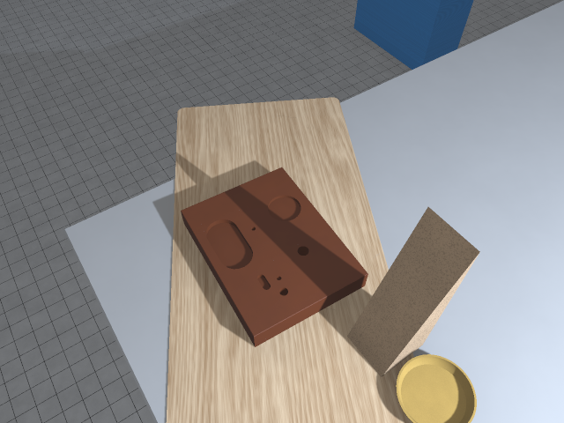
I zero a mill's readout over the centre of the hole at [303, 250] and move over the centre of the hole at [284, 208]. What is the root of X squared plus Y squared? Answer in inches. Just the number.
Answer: 2.2
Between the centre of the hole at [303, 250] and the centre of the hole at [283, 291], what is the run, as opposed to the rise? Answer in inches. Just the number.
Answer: 1.9
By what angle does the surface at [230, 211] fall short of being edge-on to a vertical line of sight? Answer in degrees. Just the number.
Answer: 90
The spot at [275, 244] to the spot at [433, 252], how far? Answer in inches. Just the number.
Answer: 6.8
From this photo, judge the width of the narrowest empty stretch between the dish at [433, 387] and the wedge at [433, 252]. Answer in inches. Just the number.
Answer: 0.2
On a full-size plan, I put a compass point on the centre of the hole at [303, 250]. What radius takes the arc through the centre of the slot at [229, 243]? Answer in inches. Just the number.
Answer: 2.9
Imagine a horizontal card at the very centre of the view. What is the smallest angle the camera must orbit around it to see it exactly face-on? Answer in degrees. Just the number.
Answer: 38
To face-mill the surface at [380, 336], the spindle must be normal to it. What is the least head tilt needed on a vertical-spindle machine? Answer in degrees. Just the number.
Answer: 72
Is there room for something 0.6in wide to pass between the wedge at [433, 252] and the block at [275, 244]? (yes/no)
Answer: yes
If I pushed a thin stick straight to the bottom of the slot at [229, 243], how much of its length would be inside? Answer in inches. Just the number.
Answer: 0.2
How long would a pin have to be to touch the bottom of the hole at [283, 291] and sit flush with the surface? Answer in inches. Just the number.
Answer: 0.5
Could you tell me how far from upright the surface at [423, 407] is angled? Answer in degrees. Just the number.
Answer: 90
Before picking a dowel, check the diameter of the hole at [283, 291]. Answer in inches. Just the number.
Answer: 0.3
